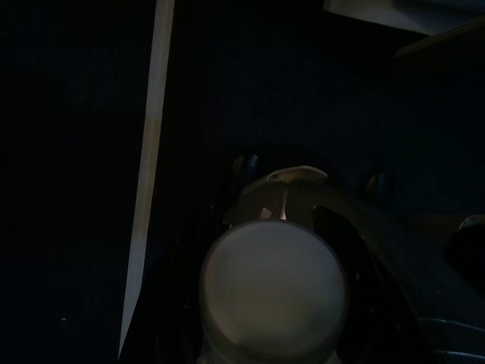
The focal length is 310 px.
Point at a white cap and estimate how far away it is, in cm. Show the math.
Location: (273, 287)
Endpoints: (199, 291), (348, 291)
Size in the image = 348 - 199 = 149 px
True size ≈ 3.6 cm
Distance = focal length · true size / size in the image = 310 · 3.6 / 149 = 7.5 cm
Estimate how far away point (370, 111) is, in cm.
60.1
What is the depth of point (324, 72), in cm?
57.5
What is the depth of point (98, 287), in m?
0.626
